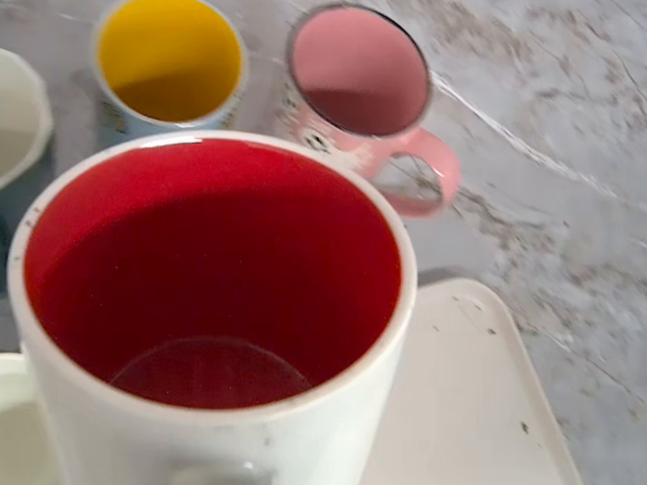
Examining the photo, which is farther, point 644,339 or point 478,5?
point 478,5

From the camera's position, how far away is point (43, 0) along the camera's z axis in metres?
0.41

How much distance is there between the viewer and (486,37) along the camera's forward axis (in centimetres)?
54.5

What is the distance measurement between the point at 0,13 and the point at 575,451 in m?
0.51

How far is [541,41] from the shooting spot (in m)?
0.57

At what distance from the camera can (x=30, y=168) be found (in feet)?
0.83

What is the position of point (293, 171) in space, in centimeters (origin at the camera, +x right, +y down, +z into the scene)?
(-0.8, -1.6, 14.0)

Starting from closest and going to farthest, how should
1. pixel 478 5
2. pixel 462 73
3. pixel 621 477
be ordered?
pixel 621 477 → pixel 462 73 → pixel 478 5

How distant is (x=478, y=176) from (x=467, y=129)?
4.2 centimetres

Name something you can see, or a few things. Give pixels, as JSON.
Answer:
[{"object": "white mug", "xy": [323, 438]}]

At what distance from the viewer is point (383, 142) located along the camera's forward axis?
324 mm

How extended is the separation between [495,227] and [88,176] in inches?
15.54

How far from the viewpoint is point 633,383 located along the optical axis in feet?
1.52

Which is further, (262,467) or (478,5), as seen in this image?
(478,5)

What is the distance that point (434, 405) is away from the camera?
1.311 ft

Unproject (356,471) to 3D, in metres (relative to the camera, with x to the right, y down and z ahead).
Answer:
(0.006, 0.046, 0.127)

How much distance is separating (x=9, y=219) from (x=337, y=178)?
0.21 metres

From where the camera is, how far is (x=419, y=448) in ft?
1.27
